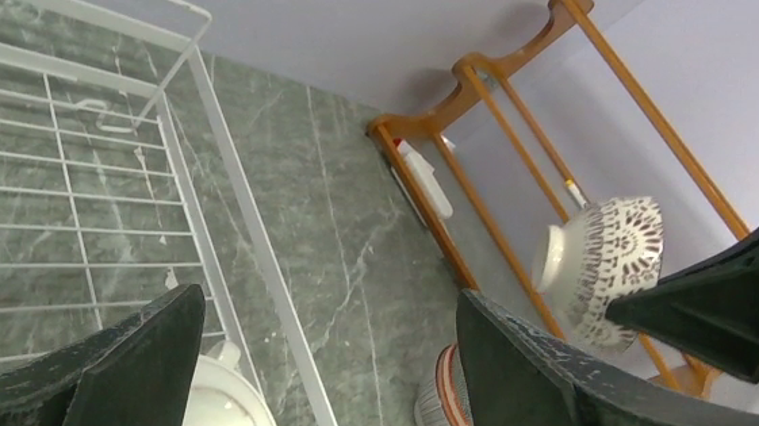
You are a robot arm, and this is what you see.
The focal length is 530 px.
forward TCP travel left to the patterned bowl at [595, 260] ... 4.9 inches
left/right shift for the dish rack at [54, 215] ... 7.9 inches left
jaw tips to the dish rack at [54, 215] forward along the tool axis ... 6.5 inches
fingertip-to-patterned bowl at [595, 260] lateral offset ... 6.5 inches right
